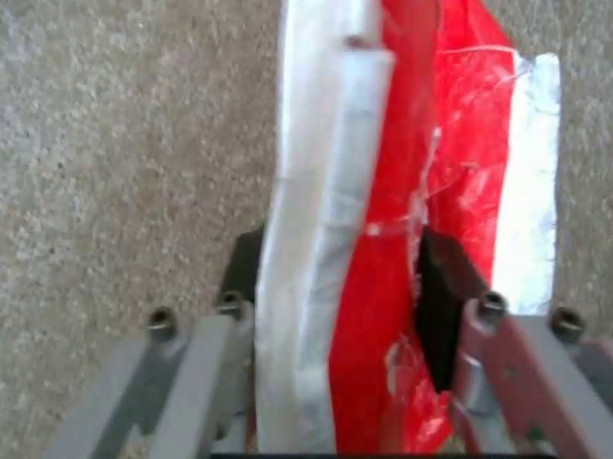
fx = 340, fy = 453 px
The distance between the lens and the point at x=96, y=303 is 12.3 cm.
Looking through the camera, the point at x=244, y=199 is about 13.3 cm away.
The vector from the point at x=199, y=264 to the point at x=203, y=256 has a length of 0.3 cm.
